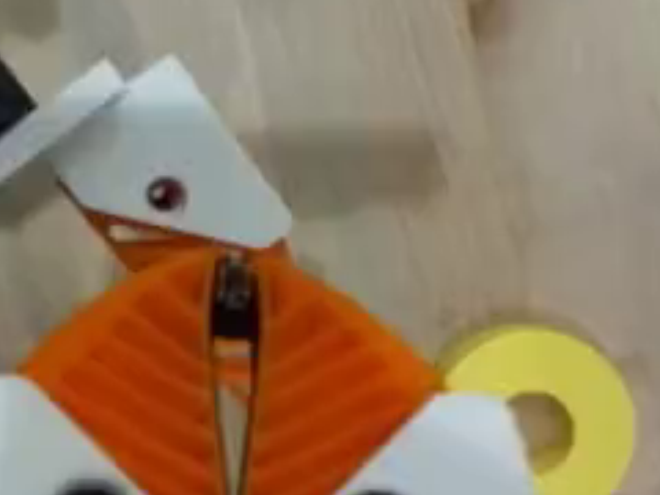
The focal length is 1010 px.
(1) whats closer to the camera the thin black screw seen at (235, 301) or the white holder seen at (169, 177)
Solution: That would be the thin black screw.
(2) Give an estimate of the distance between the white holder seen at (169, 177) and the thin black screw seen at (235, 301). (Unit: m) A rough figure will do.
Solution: 0.07 metres or so.
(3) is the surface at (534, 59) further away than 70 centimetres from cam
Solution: Nope.
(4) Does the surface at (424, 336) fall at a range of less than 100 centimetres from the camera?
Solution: Yep.
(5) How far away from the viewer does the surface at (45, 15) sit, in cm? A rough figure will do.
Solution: 40 centimetres, roughly.
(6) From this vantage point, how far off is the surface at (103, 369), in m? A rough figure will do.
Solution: The surface at (103, 369) sits about 0.16 metres away.
